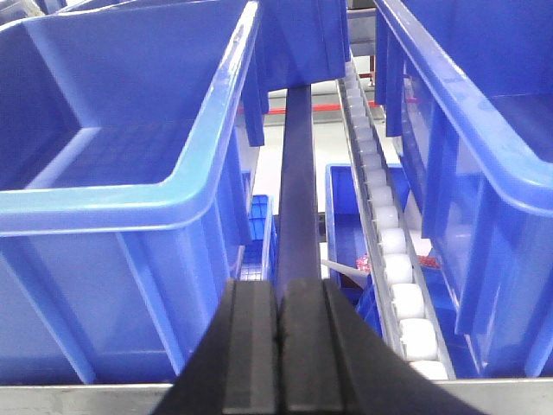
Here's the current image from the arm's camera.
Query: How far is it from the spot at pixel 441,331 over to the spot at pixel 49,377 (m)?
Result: 0.28 metres
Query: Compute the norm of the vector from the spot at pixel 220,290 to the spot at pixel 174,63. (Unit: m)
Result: 0.42 metres
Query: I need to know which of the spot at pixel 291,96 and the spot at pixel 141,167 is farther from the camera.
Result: the spot at pixel 291,96
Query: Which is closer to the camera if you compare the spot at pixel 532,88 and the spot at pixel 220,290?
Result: the spot at pixel 220,290
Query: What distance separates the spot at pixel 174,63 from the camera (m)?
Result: 0.61 metres
